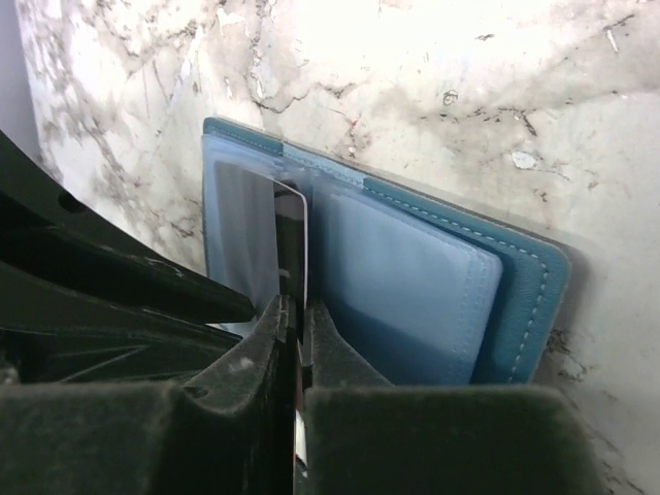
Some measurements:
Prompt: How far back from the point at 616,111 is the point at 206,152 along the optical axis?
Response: 10.7 centimetres

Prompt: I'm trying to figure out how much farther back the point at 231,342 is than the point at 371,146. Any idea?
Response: 3.7 centimetres

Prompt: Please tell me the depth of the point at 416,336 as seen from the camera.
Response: 12.3 centimetres

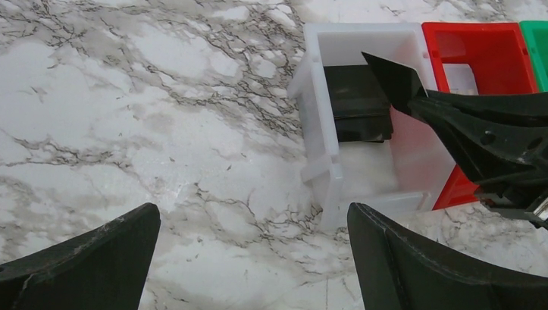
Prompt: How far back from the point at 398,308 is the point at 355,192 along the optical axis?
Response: 25.5 centimetres

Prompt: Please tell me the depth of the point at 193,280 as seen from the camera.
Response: 29.4 centimetres

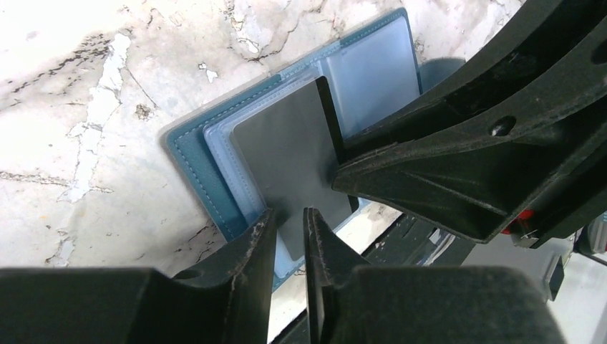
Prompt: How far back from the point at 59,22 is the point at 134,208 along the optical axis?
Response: 2.5 centimetres

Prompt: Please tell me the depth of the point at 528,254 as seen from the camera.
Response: 51.6 centimetres

